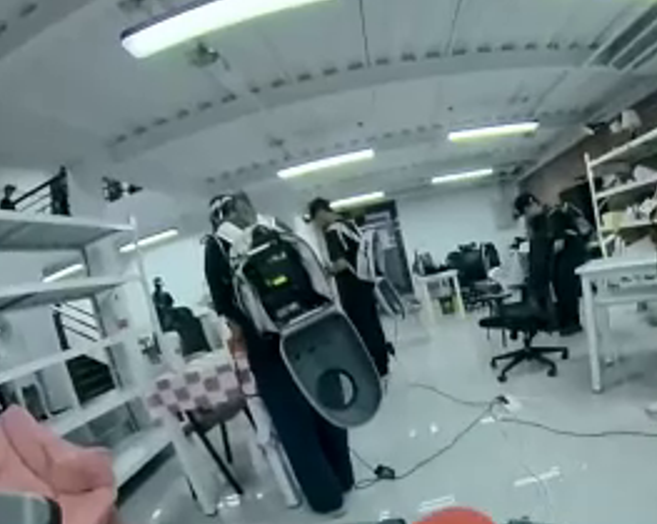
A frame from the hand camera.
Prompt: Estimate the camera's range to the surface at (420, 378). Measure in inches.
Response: 123.9 inches

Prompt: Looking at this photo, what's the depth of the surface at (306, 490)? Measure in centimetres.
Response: 154.1 centimetres

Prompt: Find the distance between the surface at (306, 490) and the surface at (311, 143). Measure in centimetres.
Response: 439.7 centimetres

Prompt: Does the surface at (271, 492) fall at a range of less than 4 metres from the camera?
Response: yes

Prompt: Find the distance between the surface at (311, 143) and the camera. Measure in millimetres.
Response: 5123 millimetres

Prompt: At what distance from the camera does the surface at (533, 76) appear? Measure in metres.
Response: 3.779 metres

